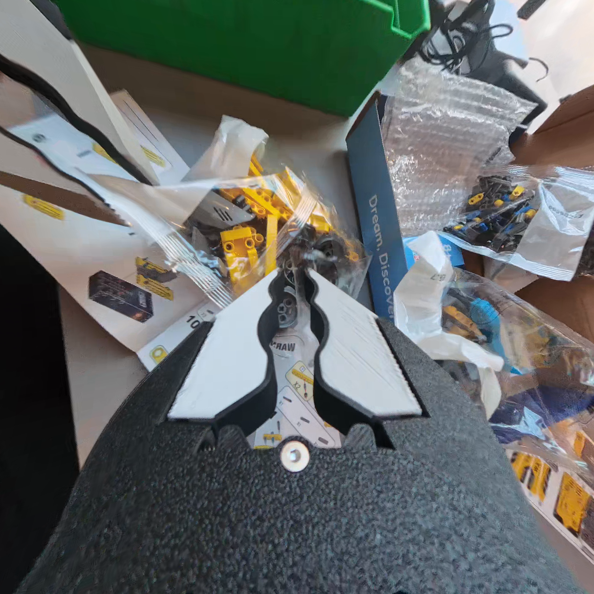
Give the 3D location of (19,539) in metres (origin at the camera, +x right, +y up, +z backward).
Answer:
(-0.238, -0.208, -0.214)

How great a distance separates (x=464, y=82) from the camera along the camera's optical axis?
229mm

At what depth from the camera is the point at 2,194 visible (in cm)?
17.3

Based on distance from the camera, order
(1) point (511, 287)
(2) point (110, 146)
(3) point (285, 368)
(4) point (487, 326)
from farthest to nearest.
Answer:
(1) point (511, 287) > (3) point (285, 368) > (4) point (487, 326) > (2) point (110, 146)

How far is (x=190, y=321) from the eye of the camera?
19.6 cm

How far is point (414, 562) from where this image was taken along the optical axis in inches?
1.53

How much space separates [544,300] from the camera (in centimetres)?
30.1

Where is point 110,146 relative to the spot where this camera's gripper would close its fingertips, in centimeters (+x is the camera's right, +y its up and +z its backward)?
(-9.1, 6.0, 3.1)

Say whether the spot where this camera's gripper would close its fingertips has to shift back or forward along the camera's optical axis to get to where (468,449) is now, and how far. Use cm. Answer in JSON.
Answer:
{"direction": "back", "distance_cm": 9.6}

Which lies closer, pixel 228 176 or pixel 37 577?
pixel 37 577

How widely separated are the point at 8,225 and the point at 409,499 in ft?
0.87

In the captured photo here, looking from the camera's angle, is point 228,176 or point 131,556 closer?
point 131,556

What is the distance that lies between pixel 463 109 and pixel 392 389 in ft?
1.01

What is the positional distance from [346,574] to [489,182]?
1.265ft

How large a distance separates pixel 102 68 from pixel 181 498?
0.32 metres

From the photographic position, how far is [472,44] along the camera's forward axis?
0.970ft

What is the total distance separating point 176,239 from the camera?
0.14m

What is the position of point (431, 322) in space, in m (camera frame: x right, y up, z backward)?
(0.099, -0.019, -0.184)

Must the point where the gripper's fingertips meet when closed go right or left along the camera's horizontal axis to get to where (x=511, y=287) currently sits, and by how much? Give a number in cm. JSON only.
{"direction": "right", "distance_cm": 25.4}

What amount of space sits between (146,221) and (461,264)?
0.32 m

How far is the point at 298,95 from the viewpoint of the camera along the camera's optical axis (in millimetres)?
260

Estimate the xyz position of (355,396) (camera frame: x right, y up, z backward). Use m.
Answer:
(0.016, -0.027, -0.068)

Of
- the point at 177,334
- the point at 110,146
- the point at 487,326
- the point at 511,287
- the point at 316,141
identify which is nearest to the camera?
the point at 110,146

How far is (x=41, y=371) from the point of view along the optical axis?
0.855 ft

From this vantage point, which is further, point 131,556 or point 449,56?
point 449,56

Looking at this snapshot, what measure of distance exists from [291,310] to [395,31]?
23.7cm

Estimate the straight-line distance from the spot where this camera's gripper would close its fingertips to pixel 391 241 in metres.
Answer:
0.11
